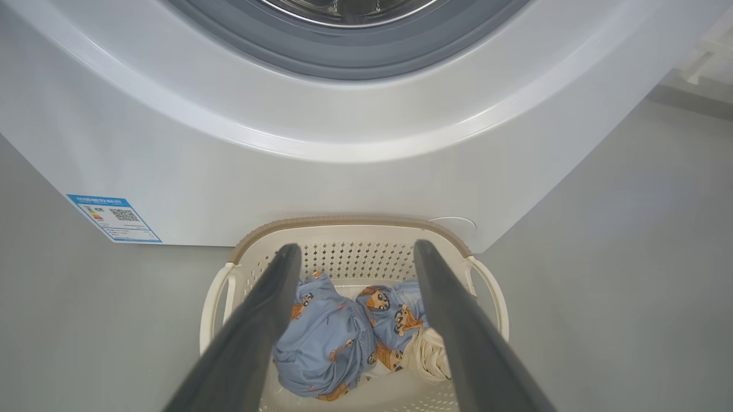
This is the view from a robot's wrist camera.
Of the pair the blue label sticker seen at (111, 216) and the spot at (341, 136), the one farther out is the blue label sticker seen at (111, 216).
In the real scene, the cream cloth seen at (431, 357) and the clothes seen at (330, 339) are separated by 11.6 cm, point to point.
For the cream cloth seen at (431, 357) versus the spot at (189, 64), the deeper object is the cream cloth seen at (431, 357).
